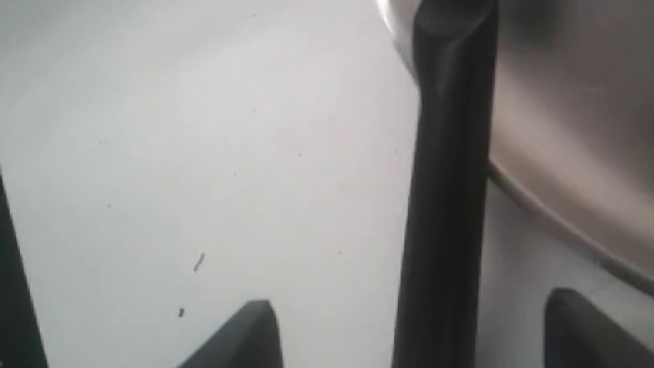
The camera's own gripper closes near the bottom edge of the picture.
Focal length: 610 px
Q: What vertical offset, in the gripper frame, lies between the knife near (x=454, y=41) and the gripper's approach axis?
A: Go 2.3 inches up.
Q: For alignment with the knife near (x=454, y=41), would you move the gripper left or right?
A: Right for the knife near (x=454, y=41).
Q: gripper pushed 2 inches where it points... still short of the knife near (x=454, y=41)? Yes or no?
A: No.
